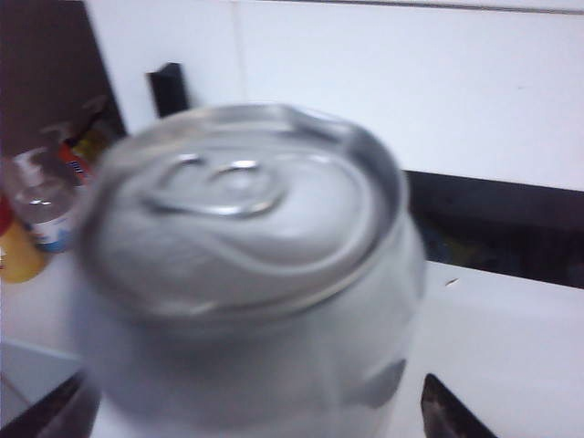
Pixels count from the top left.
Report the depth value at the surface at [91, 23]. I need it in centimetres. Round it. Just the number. 18
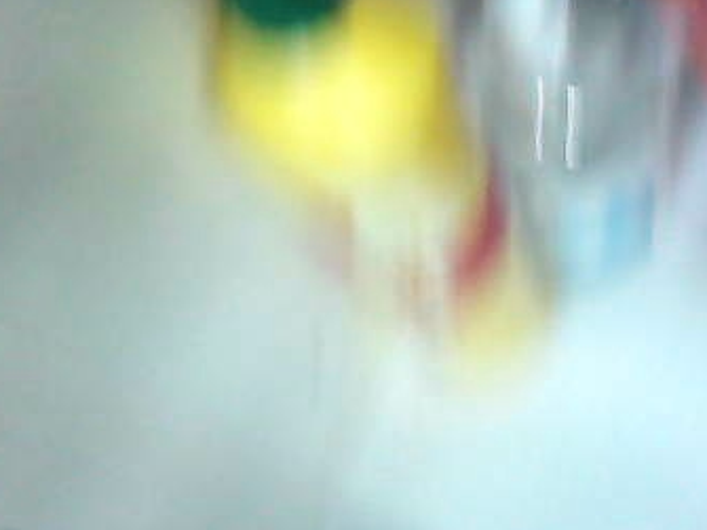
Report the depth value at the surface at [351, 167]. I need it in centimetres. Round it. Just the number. 24
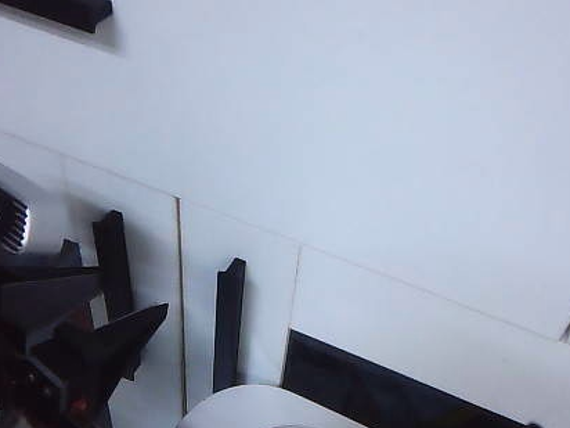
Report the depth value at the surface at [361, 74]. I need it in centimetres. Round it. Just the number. 23
